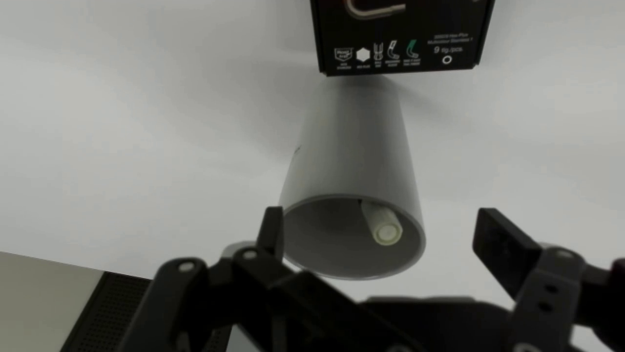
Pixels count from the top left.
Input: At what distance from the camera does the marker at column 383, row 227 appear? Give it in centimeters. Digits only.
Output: 16.1
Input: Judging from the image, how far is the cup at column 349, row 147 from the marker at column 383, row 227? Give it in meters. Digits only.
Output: 0.054
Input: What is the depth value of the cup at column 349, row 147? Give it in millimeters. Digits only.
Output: 197
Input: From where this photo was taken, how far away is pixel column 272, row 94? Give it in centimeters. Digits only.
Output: 28.0
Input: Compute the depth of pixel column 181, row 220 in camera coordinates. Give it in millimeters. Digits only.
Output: 428
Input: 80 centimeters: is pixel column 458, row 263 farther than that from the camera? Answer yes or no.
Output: No
